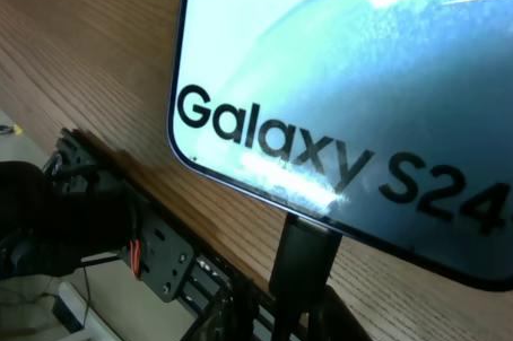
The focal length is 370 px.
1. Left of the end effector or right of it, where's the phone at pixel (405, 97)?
The phone at pixel (405, 97)? right.
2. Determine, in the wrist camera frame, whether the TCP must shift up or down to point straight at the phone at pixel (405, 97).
Up.
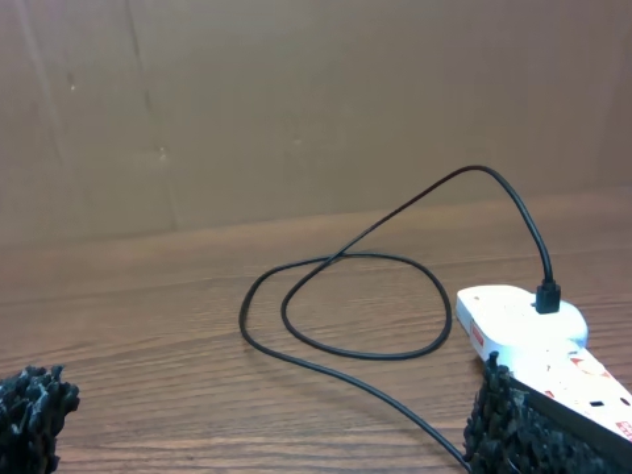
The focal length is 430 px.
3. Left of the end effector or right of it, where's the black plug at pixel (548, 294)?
The black plug at pixel (548, 294)? right.
